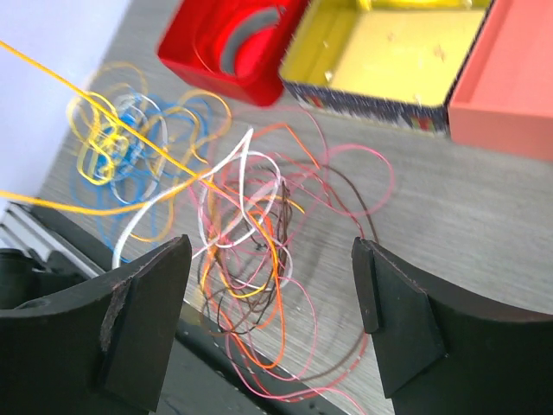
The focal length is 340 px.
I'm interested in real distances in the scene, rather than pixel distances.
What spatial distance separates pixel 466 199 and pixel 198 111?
13.70 inches

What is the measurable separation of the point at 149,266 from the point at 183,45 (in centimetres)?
45.3

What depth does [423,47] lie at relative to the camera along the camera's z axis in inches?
13.00

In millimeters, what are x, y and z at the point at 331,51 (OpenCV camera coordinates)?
(60, -175, 379)

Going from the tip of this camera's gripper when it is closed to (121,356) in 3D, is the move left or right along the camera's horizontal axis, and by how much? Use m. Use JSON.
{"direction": "left", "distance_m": 0.038}

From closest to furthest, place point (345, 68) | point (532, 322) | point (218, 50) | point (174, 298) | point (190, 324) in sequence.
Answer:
point (532, 322), point (174, 298), point (345, 68), point (190, 324), point (218, 50)

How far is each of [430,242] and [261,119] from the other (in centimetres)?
23.7

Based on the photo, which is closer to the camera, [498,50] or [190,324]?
[498,50]

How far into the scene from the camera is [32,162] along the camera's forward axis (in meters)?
0.651

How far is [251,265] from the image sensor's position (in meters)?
0.362

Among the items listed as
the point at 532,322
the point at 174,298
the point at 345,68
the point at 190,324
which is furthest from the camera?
the point at 190,324

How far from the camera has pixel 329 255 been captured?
325 millimetres

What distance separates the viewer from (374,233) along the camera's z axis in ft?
1.022

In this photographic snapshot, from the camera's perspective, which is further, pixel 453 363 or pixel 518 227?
pixel 518 227

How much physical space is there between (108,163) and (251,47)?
0.266 metres

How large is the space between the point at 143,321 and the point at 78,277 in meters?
0.460

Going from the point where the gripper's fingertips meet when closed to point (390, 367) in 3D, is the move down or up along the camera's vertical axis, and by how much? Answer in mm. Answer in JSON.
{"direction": "down", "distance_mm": 33}

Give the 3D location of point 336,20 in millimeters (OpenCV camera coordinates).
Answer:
(67, -213, 383)

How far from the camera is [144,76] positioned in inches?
21.60

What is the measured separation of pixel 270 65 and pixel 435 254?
254mm

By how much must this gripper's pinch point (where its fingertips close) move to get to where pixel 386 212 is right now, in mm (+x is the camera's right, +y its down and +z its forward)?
(103, -13, 162)

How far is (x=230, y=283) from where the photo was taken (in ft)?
1.214

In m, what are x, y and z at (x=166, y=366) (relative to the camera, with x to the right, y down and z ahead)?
(-0.040, 0.057, 0.121)

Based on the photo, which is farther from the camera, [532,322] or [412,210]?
[412,210]

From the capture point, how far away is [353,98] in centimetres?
30.2

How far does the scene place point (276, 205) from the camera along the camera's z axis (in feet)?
1.205

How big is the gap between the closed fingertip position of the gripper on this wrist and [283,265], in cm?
20.0
